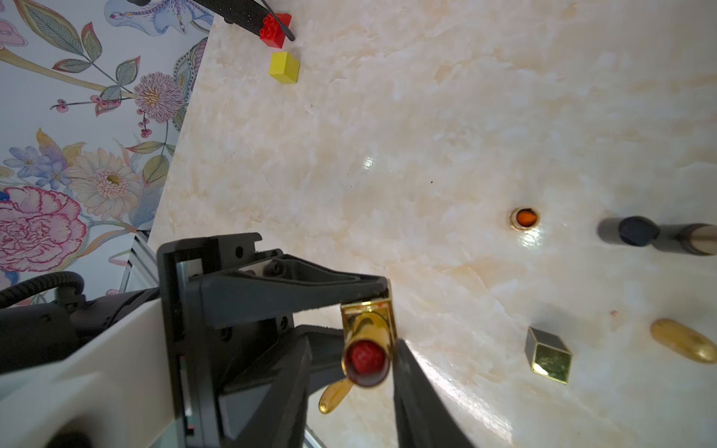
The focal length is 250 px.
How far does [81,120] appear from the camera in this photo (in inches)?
17.26

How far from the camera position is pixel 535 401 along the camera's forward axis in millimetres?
224

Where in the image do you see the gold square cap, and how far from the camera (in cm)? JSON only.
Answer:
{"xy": [548, 355], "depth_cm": 19.3}

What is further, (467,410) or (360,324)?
(467,410)

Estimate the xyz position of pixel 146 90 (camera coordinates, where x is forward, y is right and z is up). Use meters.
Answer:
(0.493, -0.402, 0.228)

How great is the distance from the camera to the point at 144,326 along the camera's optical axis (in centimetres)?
10.4

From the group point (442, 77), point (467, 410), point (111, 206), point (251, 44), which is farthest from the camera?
point (111, 206)

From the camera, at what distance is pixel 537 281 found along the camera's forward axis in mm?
228

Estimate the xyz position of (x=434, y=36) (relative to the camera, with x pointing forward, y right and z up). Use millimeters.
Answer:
(286, 96, 190)

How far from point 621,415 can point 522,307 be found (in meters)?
0.094

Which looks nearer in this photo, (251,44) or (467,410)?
(467,410)

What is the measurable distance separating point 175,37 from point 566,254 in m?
0.704

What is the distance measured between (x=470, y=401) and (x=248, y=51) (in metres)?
0.555

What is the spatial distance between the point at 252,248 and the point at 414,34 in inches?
11.53

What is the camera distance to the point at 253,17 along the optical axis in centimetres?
36.8

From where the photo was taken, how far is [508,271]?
239 mm

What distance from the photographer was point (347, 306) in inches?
4.32

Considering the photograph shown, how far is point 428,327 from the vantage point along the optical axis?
0.885 feet
